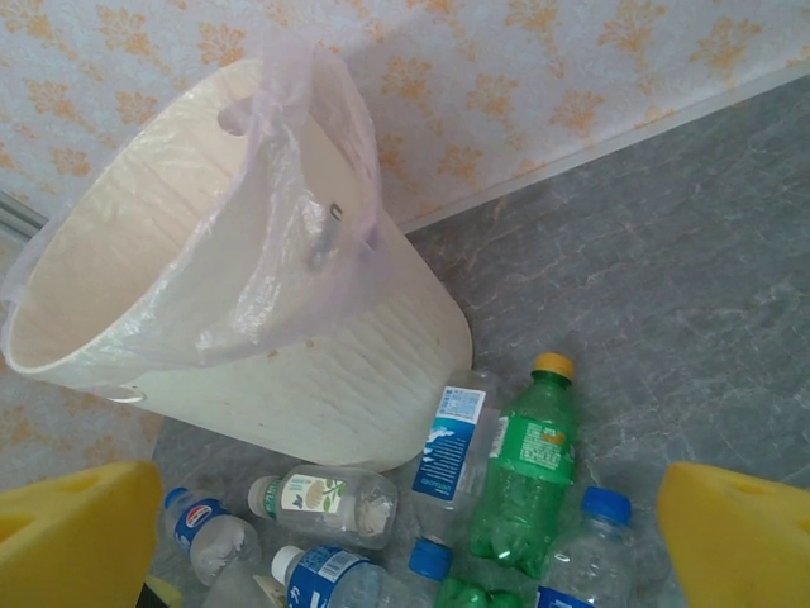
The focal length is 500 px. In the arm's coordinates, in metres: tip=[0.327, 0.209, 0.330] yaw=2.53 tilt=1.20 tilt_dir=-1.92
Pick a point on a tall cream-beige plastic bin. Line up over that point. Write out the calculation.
Tall cream-beige plastic bin: at (317, 367)
Spot straight below the gripper: below the picture
Error right in the picture ≈ -0.160 m
Error up in the picture ≈ 0.139 m
Picture right, in the arm's axes = (cos(yaw), sin(yaw)) = (cos(2.53), sin(2.53)) = (-0.819, 0.574)
Picture up, in the arm's axes = (-sin(yaw), cos(yaw)) = (-0.574, -0.819)
Move = error right × picture right + error up × picture up = -0.160 × (-0.819, 0.574) + 0.139 × (-0.574, -0.819) = (0.051, -0.206) m
Target = tip + move = (0.327, 0.209) + (0.051, -0.206) = (0.378, 0.003) m
Distance to move = √(0.051² + (-0.206)²) = 0.212 m
Lined up to begin with (within 0.02 m)? 0.212 ≥ 0.02, so no
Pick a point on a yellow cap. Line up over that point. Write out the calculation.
Yellow cap: at (553, 365)
Spot straight below the gripper: below the picture
Error right in the picture ≈ -0.041 m
Error up in the picture ≈ 0.169 m
Picture right, in the arm's axes = (cos(yaw), sin(yaw)) = (cos(2.53), sin(2.53)) = (-0.819, 0.574)
Picture up, in the arm's axes = (-sin(yaw), cos(yaw)) = (-0.574, -0.819)
Move = error right × picture right + error up × picture up = -0.041 × (-0.819, 0.574) + 0.169 × (-0.574, -0.819) = (-0.063, -0.162) m
Target = tip + move = (0.327, 0.209) + (-0.063, -0.162) = (0.264, 0.047) m
Distance to move = √((-0.063)² + (-0.162)²) = 0.174 m
Lined up to begin with (within 0.02 m)? 0.174 ≥ 0.02, so no
